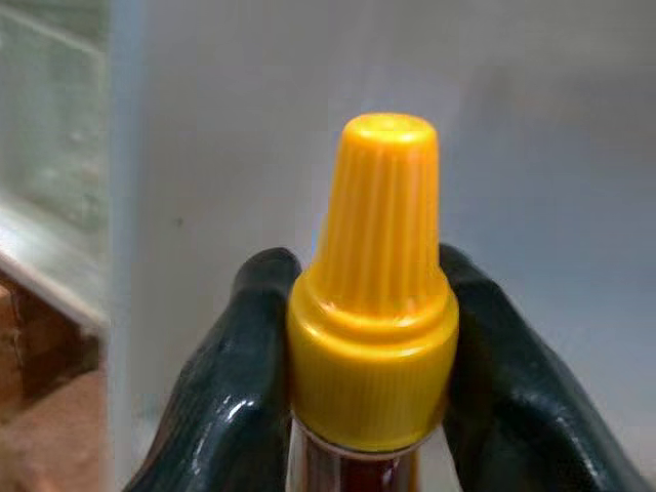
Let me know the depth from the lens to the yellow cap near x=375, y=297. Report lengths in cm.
roughly 5.9 cm
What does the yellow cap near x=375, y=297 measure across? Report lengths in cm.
roughly 2.4 cm
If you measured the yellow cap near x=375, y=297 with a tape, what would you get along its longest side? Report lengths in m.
roughly 0.053 m
